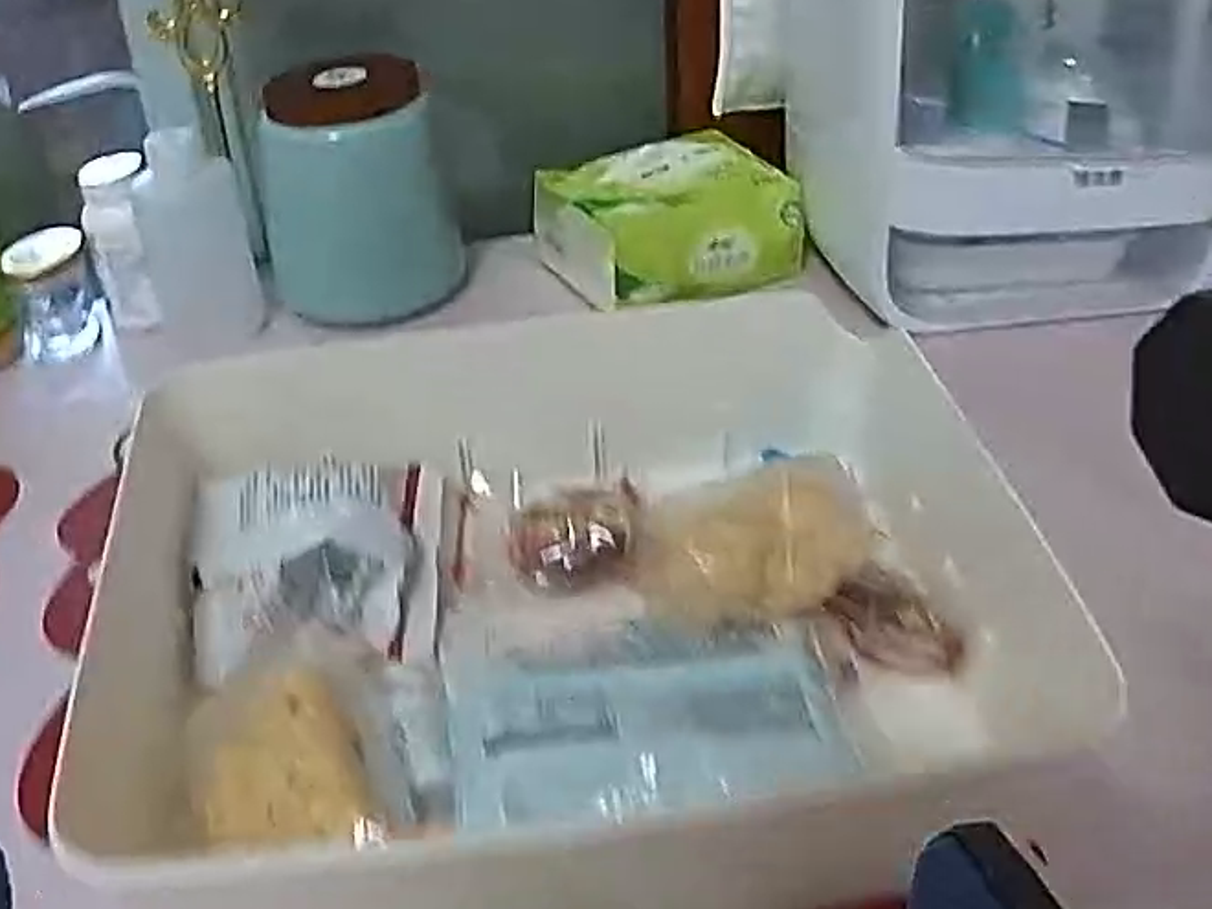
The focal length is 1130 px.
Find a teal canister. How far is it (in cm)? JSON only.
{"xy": [353, 191], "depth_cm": 58.7}
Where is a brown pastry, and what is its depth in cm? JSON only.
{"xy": [572, 535], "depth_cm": 45.1}
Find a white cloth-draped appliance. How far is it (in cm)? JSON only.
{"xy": [1040, 83], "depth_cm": 49.5}
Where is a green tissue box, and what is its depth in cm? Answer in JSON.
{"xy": [667, 221], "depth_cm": 58.6}
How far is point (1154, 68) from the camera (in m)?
0.481
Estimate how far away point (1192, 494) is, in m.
0.082
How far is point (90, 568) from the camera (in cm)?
51.0
